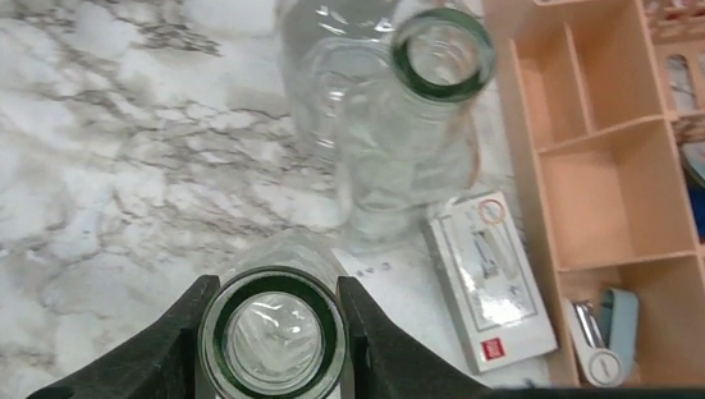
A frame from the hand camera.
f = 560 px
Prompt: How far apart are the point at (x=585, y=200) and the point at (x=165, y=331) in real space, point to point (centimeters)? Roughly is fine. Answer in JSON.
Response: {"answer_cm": 35}

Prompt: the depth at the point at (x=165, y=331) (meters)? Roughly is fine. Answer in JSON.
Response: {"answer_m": 0.10}

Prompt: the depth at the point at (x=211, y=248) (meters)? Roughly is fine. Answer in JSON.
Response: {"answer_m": 0.40}

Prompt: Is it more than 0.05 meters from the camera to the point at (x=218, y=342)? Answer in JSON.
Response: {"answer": true}

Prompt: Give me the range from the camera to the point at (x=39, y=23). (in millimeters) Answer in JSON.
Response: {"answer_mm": 432}

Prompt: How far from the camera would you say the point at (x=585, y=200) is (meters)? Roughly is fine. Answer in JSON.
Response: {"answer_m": 0.39}

